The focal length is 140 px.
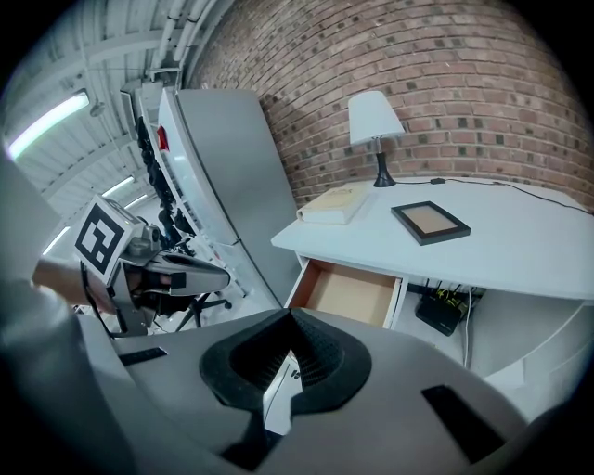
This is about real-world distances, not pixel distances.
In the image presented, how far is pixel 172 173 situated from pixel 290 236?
1.06m

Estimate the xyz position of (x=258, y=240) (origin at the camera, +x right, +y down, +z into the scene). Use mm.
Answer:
(-211, 14, 787)

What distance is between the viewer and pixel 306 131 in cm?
69.7

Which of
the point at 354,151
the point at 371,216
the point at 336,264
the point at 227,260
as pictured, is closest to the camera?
the point at 371,216

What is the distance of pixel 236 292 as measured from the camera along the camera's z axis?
137.0 cm

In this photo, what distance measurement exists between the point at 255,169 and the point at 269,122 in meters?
0.40

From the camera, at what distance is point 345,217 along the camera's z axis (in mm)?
334

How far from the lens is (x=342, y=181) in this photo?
0.76 meters

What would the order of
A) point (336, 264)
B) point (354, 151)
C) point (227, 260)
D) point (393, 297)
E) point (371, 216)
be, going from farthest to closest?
point (227, 260) → point (354, 151) → point (336, 264) → point (371, 216) → point (393, 297)

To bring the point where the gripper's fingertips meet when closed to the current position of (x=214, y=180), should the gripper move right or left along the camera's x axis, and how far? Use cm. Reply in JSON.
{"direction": "left", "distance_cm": 36.4}

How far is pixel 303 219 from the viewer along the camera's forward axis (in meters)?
0.43

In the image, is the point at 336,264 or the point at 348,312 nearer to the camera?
the point at 348,312

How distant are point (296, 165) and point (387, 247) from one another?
84.2 cm

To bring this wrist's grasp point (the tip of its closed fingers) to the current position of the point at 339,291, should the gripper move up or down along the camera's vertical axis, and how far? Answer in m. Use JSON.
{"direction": "down", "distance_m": 0.131}

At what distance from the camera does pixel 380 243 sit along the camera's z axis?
0.24m

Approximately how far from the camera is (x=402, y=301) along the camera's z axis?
28.0 centimetres

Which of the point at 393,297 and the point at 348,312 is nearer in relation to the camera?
the point at 393,297

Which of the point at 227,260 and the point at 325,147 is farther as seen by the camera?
the point at 227,260

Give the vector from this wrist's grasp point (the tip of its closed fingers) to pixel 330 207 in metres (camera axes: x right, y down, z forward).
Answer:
(0.100, -0.134, 0.250)

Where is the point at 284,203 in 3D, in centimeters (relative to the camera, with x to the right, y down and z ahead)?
(-7.2, -23.1, 91.5)

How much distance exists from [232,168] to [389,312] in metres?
0.82

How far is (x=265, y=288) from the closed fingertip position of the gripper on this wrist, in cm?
81.6

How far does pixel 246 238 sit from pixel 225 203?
21.1cm

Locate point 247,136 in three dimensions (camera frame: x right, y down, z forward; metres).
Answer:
(-0.265, -0.564, 0.656)

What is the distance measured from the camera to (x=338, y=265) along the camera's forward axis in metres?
0.47

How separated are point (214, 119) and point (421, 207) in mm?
897

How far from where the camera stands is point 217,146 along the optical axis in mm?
551
